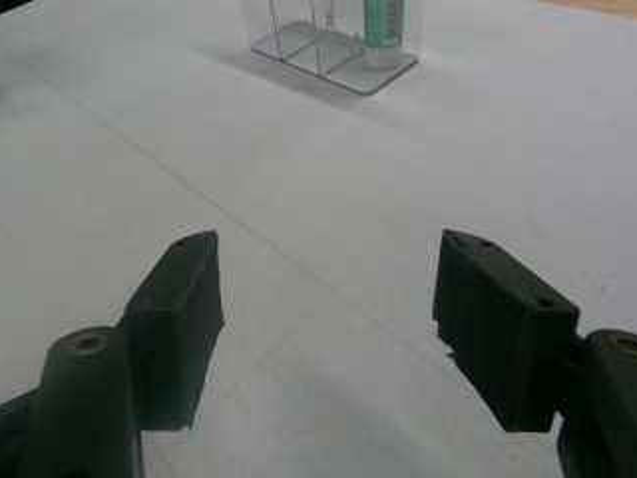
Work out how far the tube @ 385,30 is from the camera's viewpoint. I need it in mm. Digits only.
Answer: 276
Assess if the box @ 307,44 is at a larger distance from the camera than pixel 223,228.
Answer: Yes
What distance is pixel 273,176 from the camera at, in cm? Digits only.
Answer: 24
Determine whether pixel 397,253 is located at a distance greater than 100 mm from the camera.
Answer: Yes
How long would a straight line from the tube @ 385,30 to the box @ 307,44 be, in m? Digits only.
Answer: 0.06
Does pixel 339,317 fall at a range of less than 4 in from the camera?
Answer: No
